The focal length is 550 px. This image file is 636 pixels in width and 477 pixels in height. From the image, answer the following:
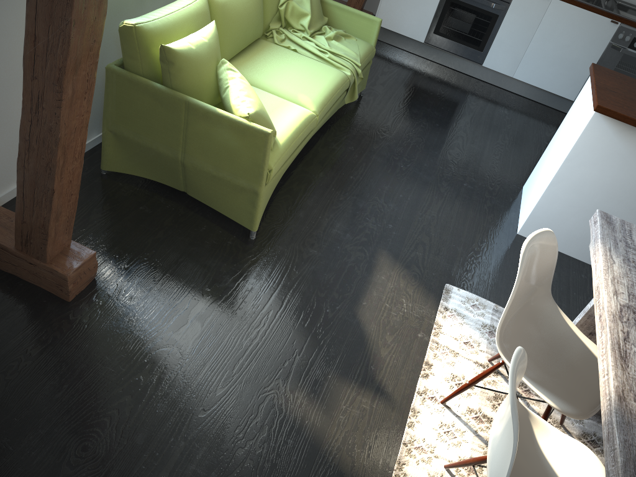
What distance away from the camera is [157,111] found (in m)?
2.56

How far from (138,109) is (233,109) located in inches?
18.1

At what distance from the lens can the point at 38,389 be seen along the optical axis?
6.33ft

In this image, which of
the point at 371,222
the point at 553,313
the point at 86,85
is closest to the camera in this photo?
the point at 86,85

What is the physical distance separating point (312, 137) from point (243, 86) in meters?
1.14

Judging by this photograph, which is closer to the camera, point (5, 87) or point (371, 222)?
point (5, 87)

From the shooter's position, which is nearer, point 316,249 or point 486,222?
point 316,249

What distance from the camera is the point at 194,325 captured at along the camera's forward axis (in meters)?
2.30

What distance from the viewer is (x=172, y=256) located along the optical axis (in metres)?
2.56

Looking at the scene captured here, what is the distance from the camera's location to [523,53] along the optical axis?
4.97 meters

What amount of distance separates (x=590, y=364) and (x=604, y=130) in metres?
1.42

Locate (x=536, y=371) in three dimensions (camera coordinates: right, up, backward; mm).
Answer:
(803, -486, -2020)

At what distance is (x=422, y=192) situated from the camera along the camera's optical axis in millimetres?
3519

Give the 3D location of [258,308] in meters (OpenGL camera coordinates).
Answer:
(-0.27, -0.31, -2.45)

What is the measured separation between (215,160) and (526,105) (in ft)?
11.7

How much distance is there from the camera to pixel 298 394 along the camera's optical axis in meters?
2.18

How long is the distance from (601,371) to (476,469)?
0.74 m

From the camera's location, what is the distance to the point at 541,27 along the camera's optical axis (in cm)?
480

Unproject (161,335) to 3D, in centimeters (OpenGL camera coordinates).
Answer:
(-63, -39, -222)

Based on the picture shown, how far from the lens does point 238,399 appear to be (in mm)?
2092

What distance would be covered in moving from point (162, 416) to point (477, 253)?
78.0 inches

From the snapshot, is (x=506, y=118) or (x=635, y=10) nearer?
(x=506, y=118)

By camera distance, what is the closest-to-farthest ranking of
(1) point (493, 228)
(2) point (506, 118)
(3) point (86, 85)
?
(3) point (86, 85)
(1) point (493, 228)
(2) point (506, 118)
